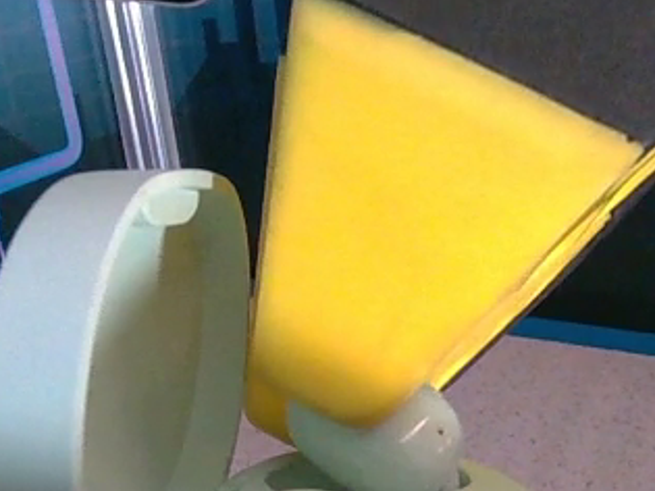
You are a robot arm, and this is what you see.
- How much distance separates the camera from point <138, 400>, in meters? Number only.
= 0.084
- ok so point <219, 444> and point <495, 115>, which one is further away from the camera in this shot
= point <219, 444>
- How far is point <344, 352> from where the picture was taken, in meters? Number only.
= 0.076
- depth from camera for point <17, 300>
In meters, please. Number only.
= 0.055
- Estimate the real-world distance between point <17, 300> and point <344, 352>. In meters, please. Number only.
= 0.032
